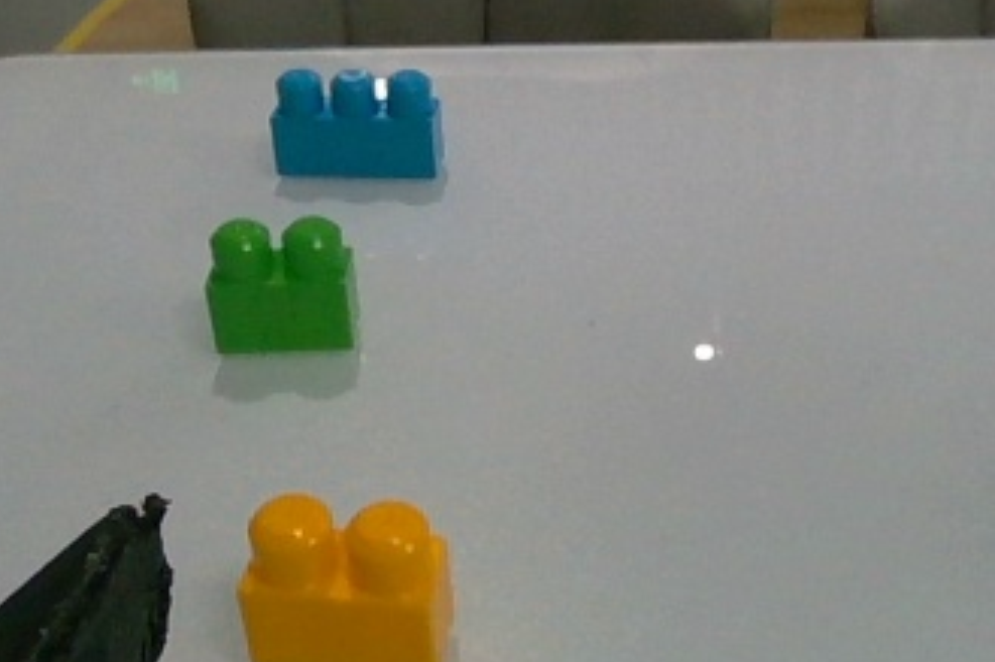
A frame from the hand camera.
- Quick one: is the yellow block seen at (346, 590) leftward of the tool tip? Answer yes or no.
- yes
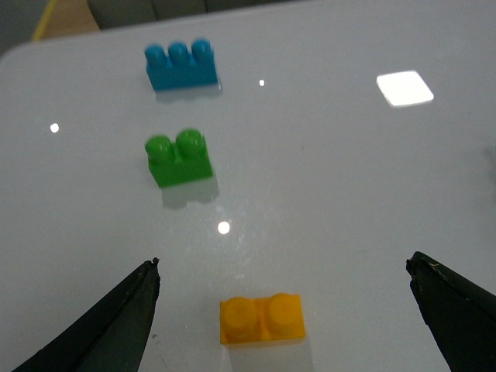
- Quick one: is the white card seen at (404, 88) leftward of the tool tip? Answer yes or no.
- no
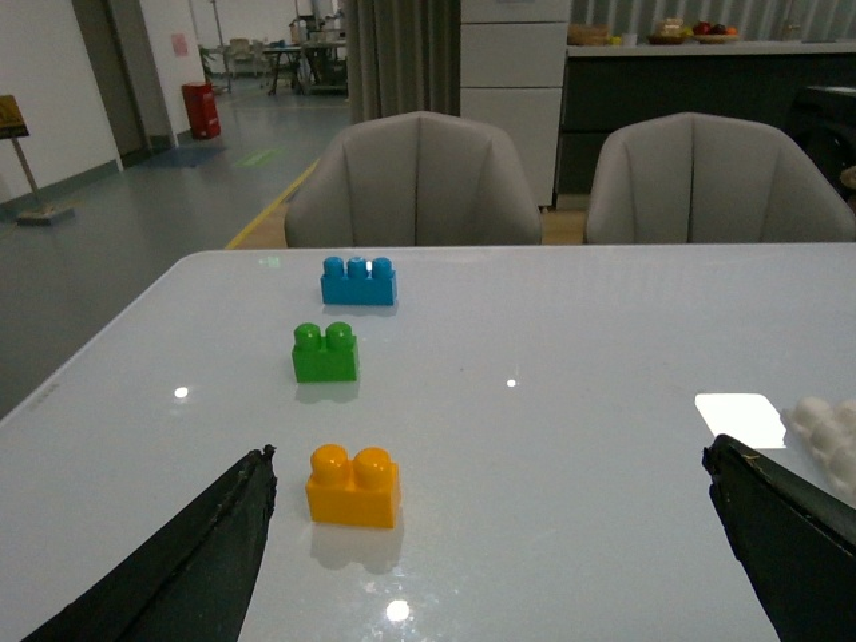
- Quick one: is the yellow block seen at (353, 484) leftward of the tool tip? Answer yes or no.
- yes
